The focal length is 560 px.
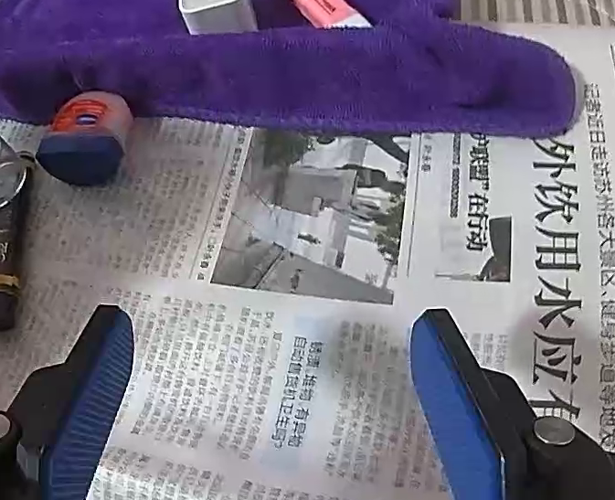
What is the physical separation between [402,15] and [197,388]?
13.9 centimetres

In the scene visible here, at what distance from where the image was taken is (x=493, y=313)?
0.164 meters

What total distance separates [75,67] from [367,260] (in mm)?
135

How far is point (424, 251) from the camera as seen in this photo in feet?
0.581

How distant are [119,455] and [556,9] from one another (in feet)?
0.793

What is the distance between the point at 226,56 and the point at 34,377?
132mm

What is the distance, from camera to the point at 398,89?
0.182 meters

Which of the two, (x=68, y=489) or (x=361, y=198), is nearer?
(x=68, y=489)

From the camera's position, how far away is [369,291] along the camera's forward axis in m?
0.175

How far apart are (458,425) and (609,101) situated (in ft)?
0.492

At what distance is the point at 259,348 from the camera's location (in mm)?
172

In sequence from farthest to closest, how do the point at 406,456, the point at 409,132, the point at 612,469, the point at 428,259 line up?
the point at 409,132 > the point at 428,259 > the point at 406,456 > the point at 612,469

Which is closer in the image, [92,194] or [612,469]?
[612,469]

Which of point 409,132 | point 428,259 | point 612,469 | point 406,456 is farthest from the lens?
point 409,132

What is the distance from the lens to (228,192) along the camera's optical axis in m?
0.201

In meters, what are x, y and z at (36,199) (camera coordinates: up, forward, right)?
(0.019, 0.214, -0.113)

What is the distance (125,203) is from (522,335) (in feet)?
0.485

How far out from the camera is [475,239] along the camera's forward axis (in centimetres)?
17.5

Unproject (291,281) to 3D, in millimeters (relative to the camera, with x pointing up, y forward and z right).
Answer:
(-10, 181, -5)

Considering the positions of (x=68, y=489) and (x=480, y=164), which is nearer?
(x=68, y=489)

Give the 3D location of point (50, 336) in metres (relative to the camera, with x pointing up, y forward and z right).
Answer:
(-0.033, 0.186, -0.091)

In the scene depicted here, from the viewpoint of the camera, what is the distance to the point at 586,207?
170mm

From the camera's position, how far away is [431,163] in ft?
0.624
